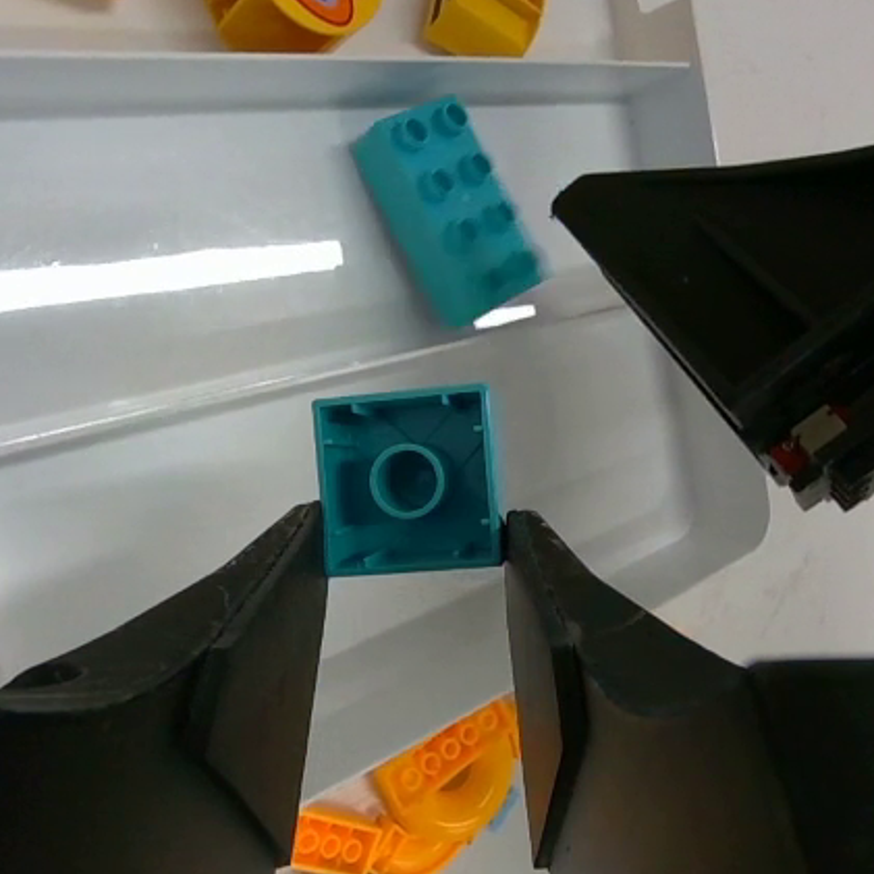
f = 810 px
Operator: Sorting detections by x ascending, would the white tray at (117, 437) come before or after an object sitting exactly at the image centre?
A. before
B. after
Robot: A
Operator: After a quarter turn to the right, which edge would the white tray at (117, 437) be closer to, the bottom or top?
A. top
B. bottom
Robot: A
